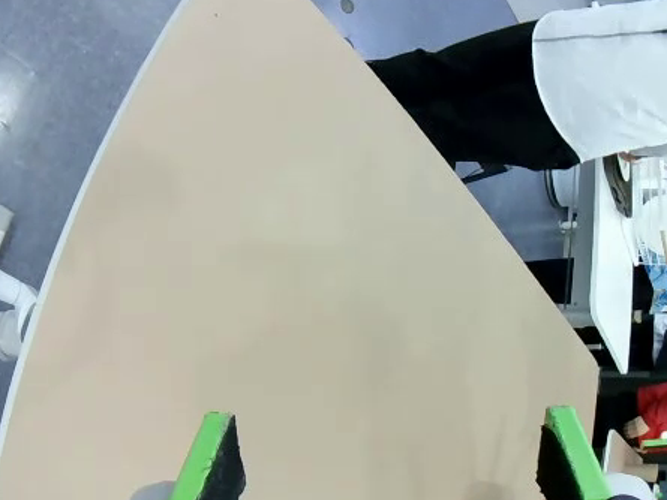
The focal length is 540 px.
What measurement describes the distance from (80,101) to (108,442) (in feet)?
3.30

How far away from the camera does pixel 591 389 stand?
1088 millimetres

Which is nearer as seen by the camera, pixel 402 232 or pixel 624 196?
pixel 402 232

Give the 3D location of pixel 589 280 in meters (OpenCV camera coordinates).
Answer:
(0.632, 0.073, 1.244)

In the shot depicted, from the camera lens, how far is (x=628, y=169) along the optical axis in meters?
1.55

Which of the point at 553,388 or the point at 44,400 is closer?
the point at 44,400

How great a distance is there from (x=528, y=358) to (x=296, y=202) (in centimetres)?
51.5

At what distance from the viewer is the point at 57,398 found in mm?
249

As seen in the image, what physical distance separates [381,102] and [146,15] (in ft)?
3.21

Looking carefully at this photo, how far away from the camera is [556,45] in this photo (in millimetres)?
894

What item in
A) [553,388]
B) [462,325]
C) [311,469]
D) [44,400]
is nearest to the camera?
[44,400]

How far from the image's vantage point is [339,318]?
430mm

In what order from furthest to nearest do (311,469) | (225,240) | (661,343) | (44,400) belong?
(661,343), (311,469), (225,240), (44,400)

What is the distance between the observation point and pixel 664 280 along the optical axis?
5.774 ft

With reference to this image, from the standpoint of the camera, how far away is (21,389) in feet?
0.77

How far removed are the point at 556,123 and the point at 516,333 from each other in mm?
450

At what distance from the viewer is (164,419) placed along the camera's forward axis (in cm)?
29.7

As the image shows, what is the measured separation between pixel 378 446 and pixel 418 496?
0.317 feet

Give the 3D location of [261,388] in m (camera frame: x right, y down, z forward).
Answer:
(-0.050, 0.093, 0.360)

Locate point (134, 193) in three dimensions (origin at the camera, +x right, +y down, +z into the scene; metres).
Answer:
(-0.114, -0.032, 0.296)

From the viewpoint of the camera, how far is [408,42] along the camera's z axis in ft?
7.20

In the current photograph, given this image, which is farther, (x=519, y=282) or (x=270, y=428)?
(x=519, y=282)

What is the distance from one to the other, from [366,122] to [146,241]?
24.7 cm
